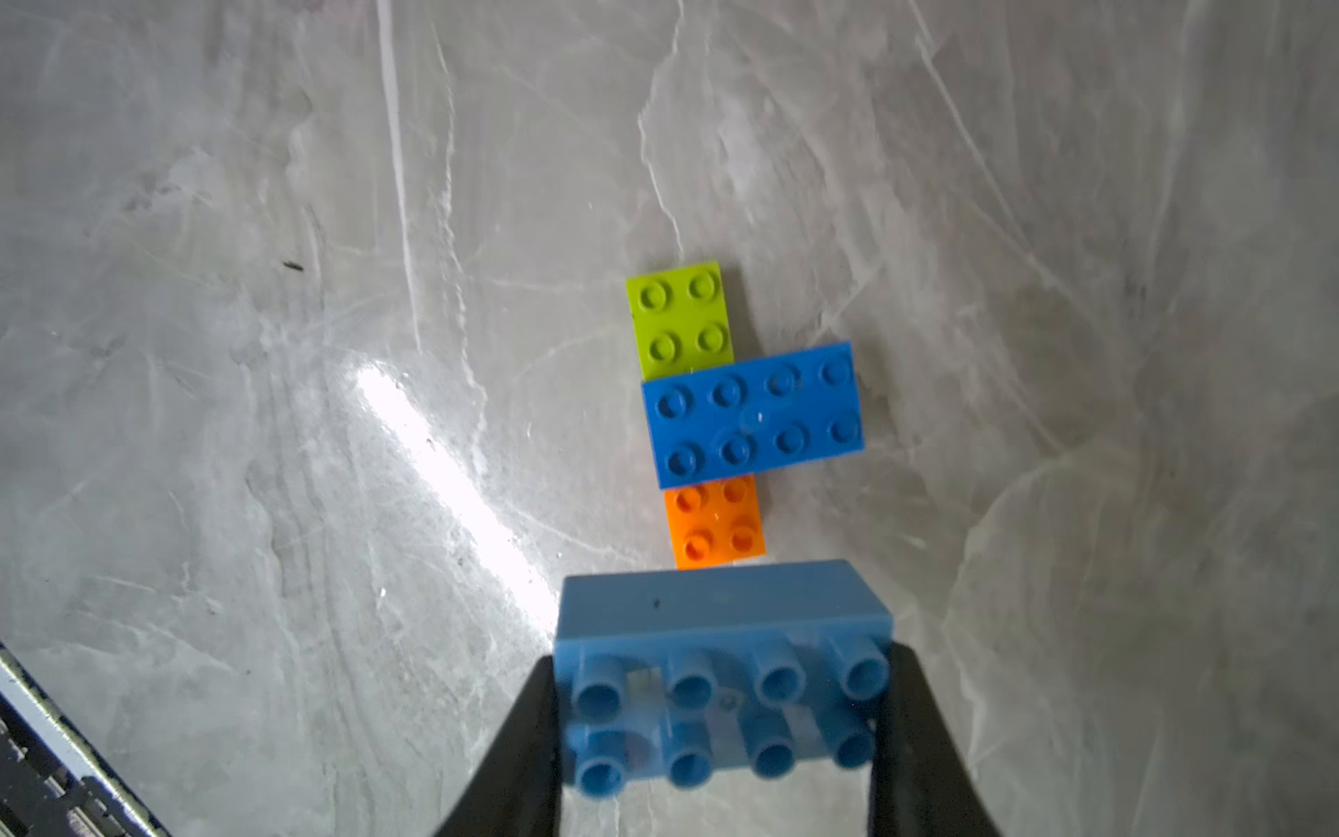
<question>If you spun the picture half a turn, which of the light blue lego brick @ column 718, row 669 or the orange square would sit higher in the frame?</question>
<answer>the light blue lego brick</answer>
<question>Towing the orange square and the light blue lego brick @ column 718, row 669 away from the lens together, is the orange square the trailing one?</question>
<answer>no</answer>
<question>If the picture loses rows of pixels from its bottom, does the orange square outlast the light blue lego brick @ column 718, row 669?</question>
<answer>yes</answer>
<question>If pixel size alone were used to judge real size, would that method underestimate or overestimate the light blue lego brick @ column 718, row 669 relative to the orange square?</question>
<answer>overestimate</answer>
